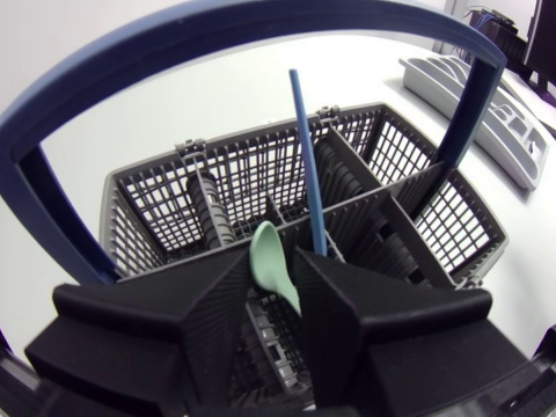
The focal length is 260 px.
Guess how far the upright blue stick near <308, 161> is from the lens. Report lengths in centimetres.
It's roughly 10.6 centimeters from the lens.

Between the spot at pixel <134, 19> and the spot at pixel <261, 361>, what's closest to the camera?
The nearer one is the spot at pixel <261, 361>.

Estimate the real-world distance between the upright blue stick near <308, 161> and the spot at pixel <336, 56>. Report lengths in centimetres.
About 54.1 centimeters.

Is the spot at pixel <371, 115> further away from the camera than the spot at pixel <336, 56>? Reply YES or NO.
NO.

Which of the spot at pixel <495, 210> and the spot at pixel <468, 163> is at the greater distance from the camera?
It's the spot at pixel <468, 163>.

